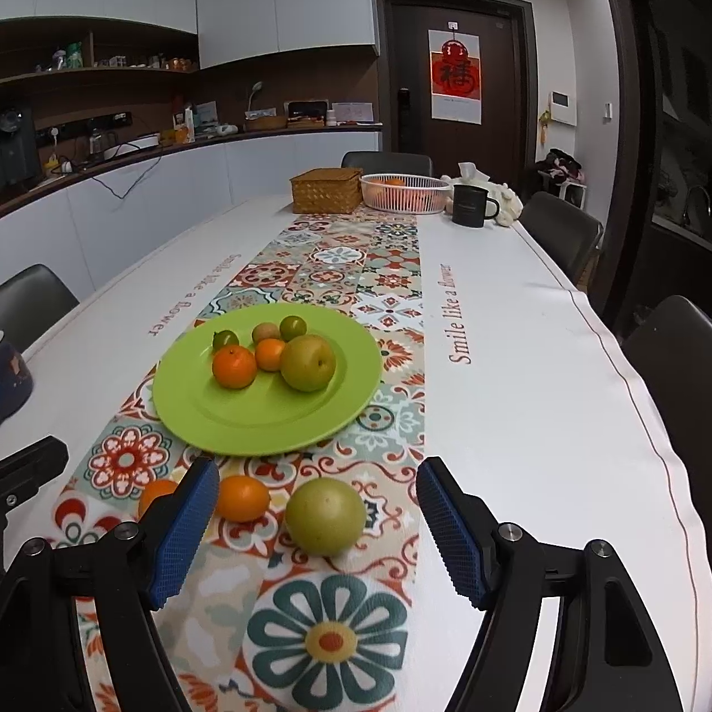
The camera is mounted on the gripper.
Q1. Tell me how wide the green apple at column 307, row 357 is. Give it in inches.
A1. 1.8 inches

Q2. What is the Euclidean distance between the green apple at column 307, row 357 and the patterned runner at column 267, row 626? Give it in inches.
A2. 8.0 inches

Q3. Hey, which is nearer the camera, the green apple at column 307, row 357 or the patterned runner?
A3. the patterned runner

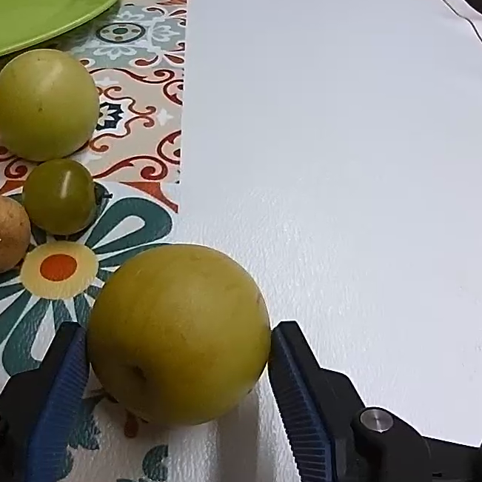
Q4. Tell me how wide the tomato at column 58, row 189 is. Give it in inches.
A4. 1.0 inches

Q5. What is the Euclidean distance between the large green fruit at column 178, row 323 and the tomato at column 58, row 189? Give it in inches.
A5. 3.1 inches

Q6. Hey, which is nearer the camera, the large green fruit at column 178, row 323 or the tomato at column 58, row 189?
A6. the large green fruit

